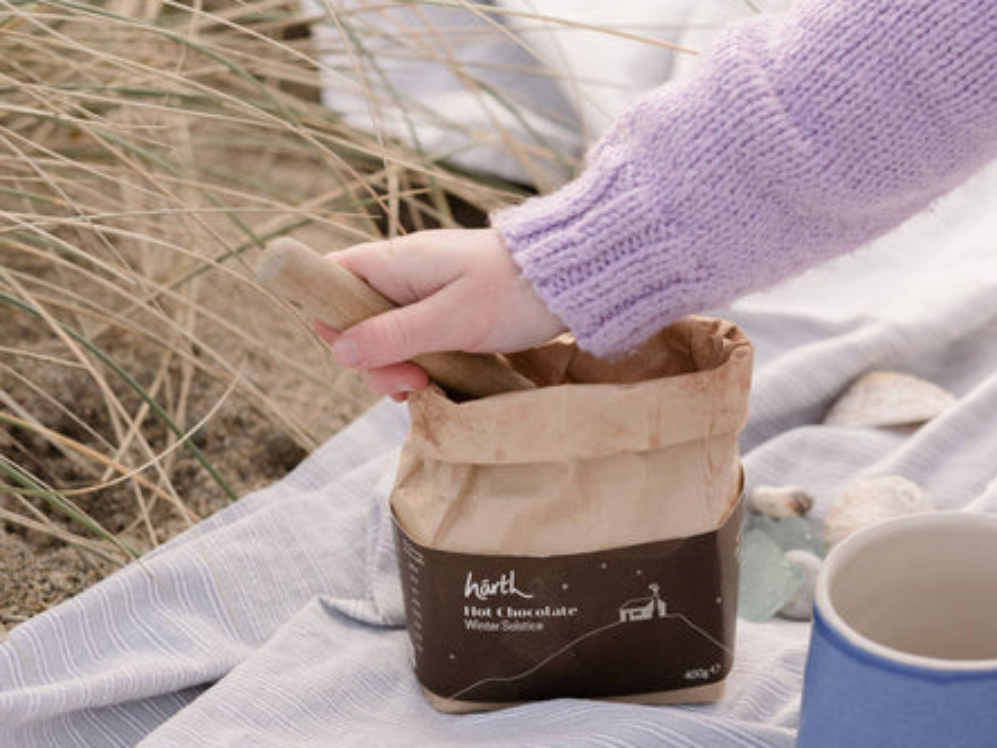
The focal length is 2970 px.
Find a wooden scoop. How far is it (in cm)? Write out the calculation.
Position in the image: (367, 302)
Endpoints: (263, 257), (533, 389)
Size in pixels = sqrt((533 - 263)^2 + (389 - 257)^2) = 301 px
Physical size: about 10.8 cm
Depth = focal length * physical size / size in pixels = 2970 * 10.8 / 301 = 106.6 cm
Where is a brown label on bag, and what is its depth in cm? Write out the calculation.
Position in the image: (573, 618)
Endpoints: (412, 627), (735, 609)
Size in pixels = sqrt((735 - 412)^2 + (627 - 609)^2) = 324 px
Physical size: about 12.1 cm
Depth = focal length * physical size / size in pixels = 2970 * 12.1 / 324 = 110.9 cm
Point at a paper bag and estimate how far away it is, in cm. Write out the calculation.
Position in the image: (580, 526)
Endpoints: (436, 706), (737, 329)
Size in pixels = sqrt((737 - 436)^2 + (706 - 329)^2) = 482 px
Physical size: about 17.8 cm
Depth = focal length * physical size / size in pixels = 2970 * 17.8 / 482 = 109.7 cm
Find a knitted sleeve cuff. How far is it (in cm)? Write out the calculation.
Position in the image: (602, 257)
Endpoints: (537, 196), (672, 320)
Size in pixels = sqrt((672 - 537)^2 + (320 - 196)^2) = 183 px
Physical size: about 6.6 cm
Depth = focal length * physical size / size in pixels = 2970 * 6.6 / 183 = 107.1 cm
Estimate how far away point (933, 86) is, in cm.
106.3
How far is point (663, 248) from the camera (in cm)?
107.2
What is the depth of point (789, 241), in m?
1.085
